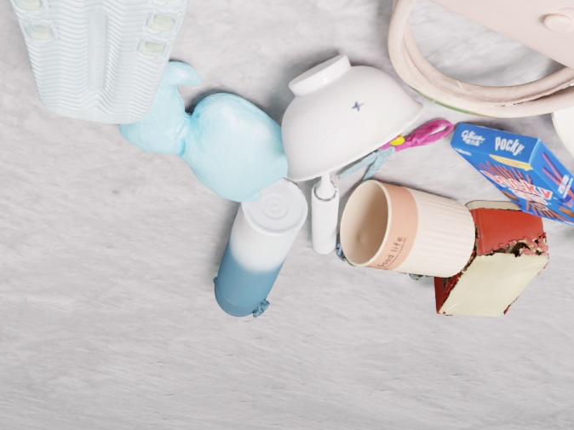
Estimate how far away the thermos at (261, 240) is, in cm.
81.3
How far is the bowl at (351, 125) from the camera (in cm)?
59.5
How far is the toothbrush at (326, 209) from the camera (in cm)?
74.3
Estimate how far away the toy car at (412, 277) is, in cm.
85.2
